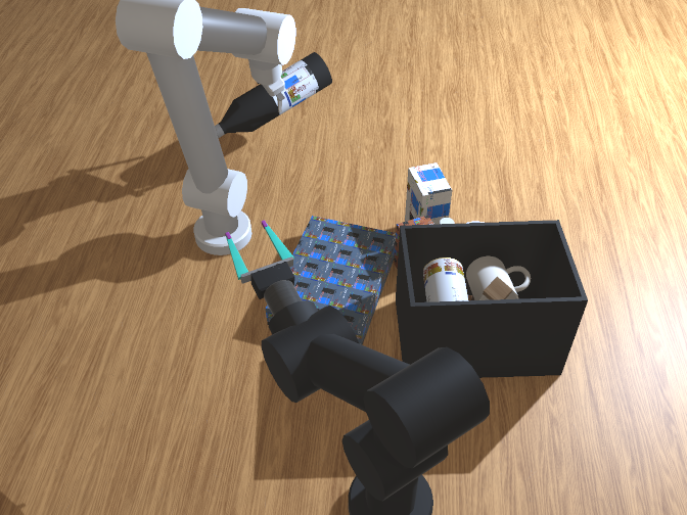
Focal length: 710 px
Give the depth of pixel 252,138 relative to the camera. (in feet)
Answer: 6.3 ft.
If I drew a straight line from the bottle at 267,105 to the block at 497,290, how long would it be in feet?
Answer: 2.5 ft.
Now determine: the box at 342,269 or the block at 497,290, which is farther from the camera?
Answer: The box.
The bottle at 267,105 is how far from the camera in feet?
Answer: 5.6 ft.
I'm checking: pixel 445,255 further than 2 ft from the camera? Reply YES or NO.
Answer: YES.
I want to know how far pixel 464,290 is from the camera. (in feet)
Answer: 4.2 ft.
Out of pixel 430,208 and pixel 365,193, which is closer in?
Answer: Pixel 430,208.
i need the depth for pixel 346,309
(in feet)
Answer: 4.7 ft.
